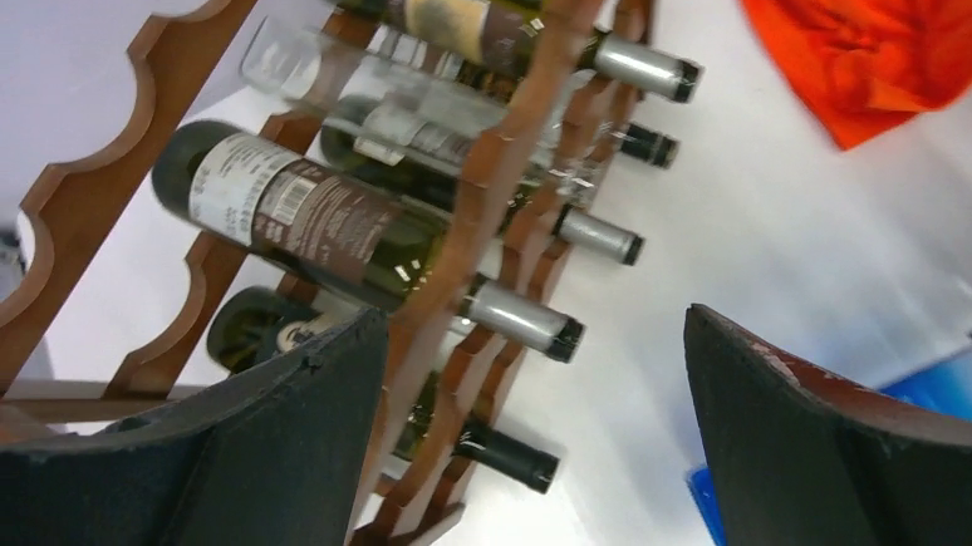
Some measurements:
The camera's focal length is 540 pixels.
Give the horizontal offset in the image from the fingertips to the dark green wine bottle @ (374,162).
0.12 meters left, roughly.
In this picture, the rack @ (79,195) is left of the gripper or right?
I'm going with left.
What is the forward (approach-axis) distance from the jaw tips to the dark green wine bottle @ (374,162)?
The dark green wine bottle @ (374,162): 0.23 meters.
